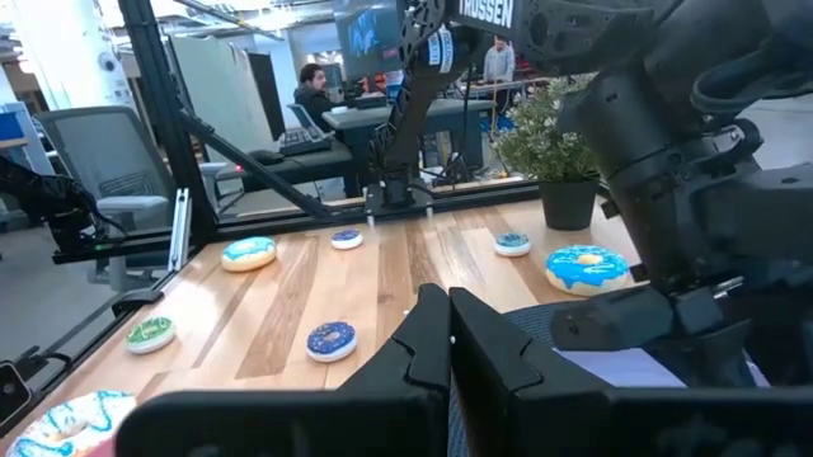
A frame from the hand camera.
Suppose you drive the end effector forward by 200 millimetres. Would you still come up short of the blue-iced donut @ 332,338? True or false? True.
What up/down adjustment of the end effector, in its own frame, centers it on the blue-iced donut @ 332,338? No need to be exact. Tell me briefly. Approximately 180 millimetres down.
What's the horizontal offset of the blue-iced donut @ 332,338 from the tool tip in this view? No need to be exact. Tell me briefly. Something like 82 millimetres left.
